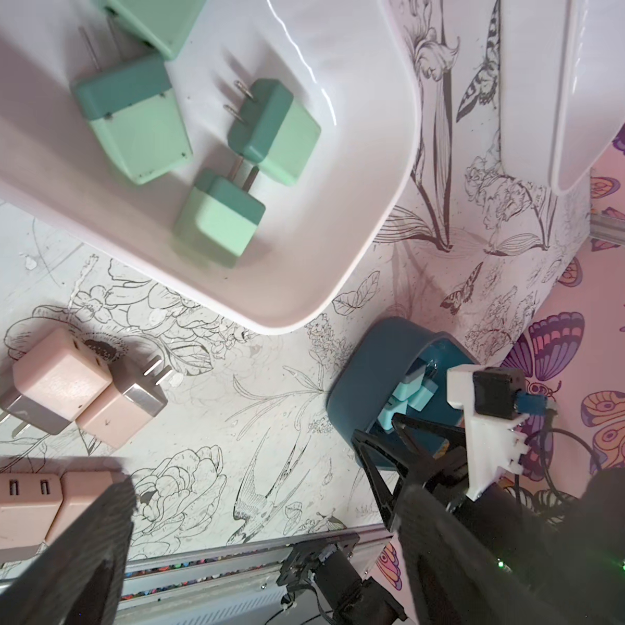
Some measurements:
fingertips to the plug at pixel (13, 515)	Left 16cm / down 11cm / forward 7cm
